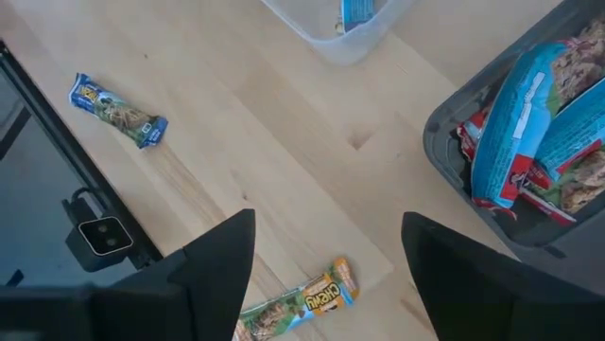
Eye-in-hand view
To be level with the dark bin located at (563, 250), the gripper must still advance 8.7 centimeters.
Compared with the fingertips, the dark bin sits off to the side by 17.8 centimeters to the right.
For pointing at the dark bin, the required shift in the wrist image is down.
